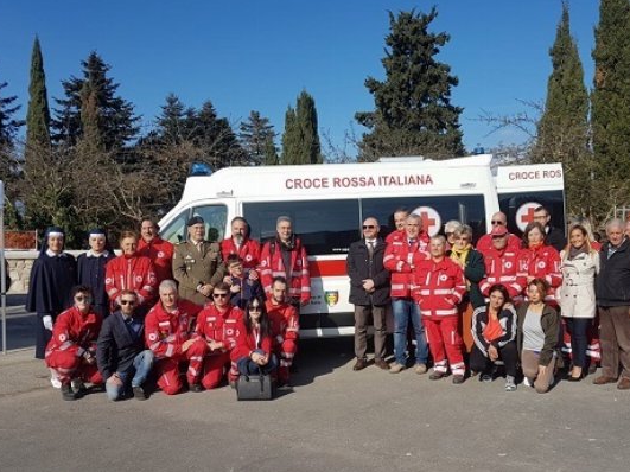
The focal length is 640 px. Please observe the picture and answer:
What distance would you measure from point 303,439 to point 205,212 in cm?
388

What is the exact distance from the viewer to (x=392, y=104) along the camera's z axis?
31.8m

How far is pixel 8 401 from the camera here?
275 inches

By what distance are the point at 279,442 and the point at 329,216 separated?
3.66 meters

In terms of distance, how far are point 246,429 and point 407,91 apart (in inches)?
1118

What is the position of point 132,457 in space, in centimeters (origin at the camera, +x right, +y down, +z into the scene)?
(-138, 168, 499)

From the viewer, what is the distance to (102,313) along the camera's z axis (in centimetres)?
743

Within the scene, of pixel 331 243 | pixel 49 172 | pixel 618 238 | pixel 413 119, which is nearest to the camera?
pixel 618 238

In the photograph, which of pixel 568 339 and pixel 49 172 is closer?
pixel 568 339

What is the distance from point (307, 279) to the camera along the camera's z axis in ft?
25.0

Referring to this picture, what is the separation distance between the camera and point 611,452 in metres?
4.65

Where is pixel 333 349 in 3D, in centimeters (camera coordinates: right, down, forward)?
(28, 164, 924)

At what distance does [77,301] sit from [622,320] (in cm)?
575

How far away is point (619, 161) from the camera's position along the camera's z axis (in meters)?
25.4

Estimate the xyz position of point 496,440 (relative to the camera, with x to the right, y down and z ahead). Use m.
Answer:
(1.44, 1.63, 5.00)

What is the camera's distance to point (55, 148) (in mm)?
25669

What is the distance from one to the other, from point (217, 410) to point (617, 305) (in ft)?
13.7

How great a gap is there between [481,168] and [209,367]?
13.9ft

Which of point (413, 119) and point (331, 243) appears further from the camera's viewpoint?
point (413, 119)

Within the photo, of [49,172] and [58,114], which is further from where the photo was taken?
[58,114]

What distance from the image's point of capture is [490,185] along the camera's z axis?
829cm

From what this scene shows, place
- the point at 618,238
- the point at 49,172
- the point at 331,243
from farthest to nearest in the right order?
the point at 49,172 > the point at 331,243 > the point at 618,238

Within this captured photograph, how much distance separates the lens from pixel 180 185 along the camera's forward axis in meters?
24.7
